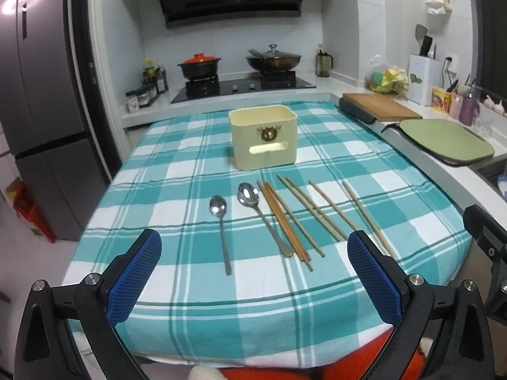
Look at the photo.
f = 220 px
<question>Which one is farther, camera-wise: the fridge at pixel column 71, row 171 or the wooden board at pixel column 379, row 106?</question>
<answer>That would be the fridge.</answer>
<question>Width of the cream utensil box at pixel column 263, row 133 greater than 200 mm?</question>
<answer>no</answer>
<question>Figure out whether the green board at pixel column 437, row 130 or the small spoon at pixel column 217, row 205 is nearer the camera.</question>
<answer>It looks like the small spoon is nearer.</answer>
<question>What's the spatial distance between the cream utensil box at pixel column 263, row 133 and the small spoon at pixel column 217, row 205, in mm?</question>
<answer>They're about 198 mm apart.</answer>
